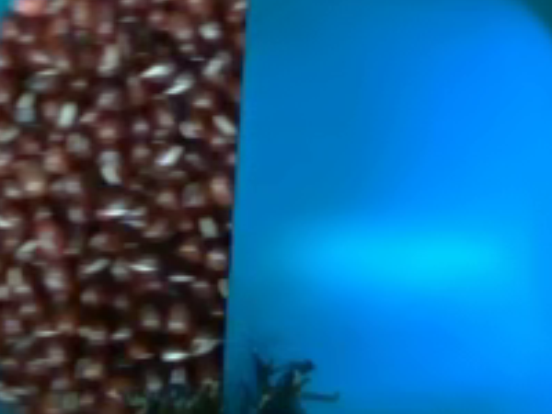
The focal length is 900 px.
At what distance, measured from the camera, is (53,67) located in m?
0.18

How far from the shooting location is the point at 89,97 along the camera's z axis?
18.0cm

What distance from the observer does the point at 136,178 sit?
0.601ft

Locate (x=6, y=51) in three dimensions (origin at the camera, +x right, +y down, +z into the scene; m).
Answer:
(-0.056, -0.032, 0.181)

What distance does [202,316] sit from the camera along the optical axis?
0.19m

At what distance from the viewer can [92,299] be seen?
188 mm

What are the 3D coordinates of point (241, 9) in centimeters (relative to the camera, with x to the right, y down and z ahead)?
(-0.7, -4.0, 17.9)

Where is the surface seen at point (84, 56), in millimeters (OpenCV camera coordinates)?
(-39, -31, 179)

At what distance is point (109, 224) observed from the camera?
18.5cm

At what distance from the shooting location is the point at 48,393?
19.3cm

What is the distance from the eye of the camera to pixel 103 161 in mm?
182

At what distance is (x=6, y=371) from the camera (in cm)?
19.2
